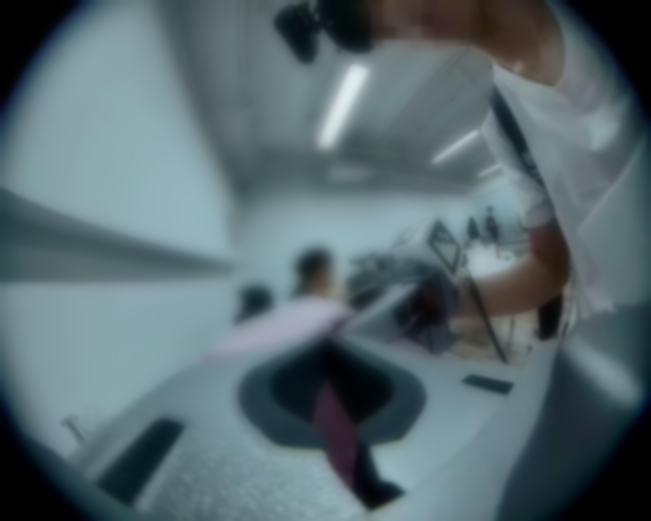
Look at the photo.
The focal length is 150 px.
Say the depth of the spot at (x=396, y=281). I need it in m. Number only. 0.16
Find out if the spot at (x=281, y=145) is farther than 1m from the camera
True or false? True
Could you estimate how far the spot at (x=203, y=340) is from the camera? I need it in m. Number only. 0.90
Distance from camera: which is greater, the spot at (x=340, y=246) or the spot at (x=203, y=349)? spot at (x=340, y=246)
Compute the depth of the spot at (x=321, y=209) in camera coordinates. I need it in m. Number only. 3.07
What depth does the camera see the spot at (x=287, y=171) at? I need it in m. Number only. 2.81
